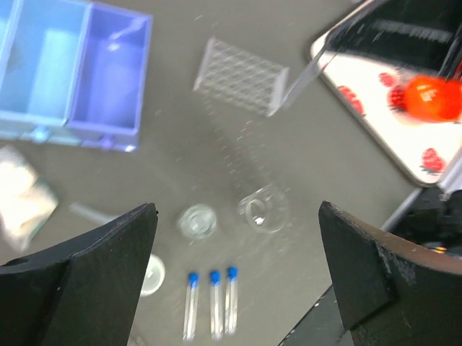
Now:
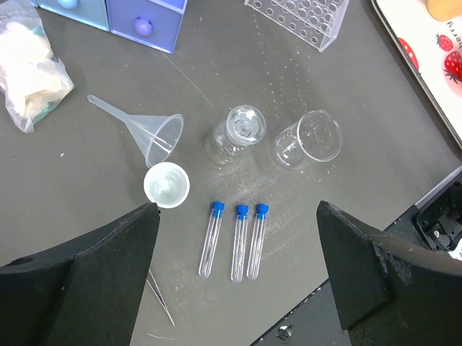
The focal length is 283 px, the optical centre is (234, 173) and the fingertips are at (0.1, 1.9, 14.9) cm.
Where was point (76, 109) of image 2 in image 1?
[63, 218]
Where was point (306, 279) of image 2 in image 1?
[280, 325]
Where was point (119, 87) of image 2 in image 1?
[96, 190]
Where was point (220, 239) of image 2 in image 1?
[199, 303]
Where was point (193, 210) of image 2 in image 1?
[172, 285]
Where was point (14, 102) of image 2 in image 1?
[10, 230]
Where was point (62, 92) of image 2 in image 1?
[49, 211]
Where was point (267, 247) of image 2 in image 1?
[241, 303]
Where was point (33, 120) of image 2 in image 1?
[29, 236]
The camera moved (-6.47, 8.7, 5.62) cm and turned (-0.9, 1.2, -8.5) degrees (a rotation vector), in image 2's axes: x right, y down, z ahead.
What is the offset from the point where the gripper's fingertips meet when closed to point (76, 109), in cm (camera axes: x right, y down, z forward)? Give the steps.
Same point in image 1: (63, 218)
Lens distortion: small
With the camera's turn undone = (63, 218) rotated by (0.9, -1.2, 8.5) degrees = (51, 188)
Disparity in y = 188 - 109 = 79 px
Pixels from centre = 188 - 173 = 15 px
Depth = (focal length * move down - pixels from centre * move ahead) / disparity = (283 * 8.7 - 15 * 5.62) / 79 = (2462.1 - 84.3) / 79 = 2377.8 / 79 = 30.1 cm
Right of the camera ~ -17.0 cm
Down from the camera ~ -6.8 cm
From the fingertips = (right, down, depth) - fingertips = (-17.0, -6.8, 30.1) - (0.1, 1.9, 14.9) = (-17.1, -8.7, 15.2) cm
If I closed now, would that point be between the fingertips? no
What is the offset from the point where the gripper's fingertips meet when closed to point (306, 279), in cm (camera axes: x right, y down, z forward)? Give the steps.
Same point in image 1: (280, 325)
Lens distortion: small
With the camera's turn undone = (280, 325) rotated by (0.9, -1.2, 8.5) degrees = (251, 324)
Disparity in x = 251 - 306 = -55 px
Pixels from centre = 251 - 234 = 17 px
Depth = (focal length * move right - pixels from centre * move ahead) / disparity = (283 * (-6.47) - 17 * 5.62) / (-55) = (-1831.01 - 95.54) / (-55) = -1926.55 / (-55) = 35.0 cm
Right of the camera ~ 9.0 cm
Down from the camera ~ 13.3 cm
From the fingertips = (right, down, depth) - fingertips = (9.0, 13.3, 35.0) - (0.1, 1.9, 14.9) = (8.9, 11.4, 20.1) cm
If I closed now, would that point be between the fingertips? no
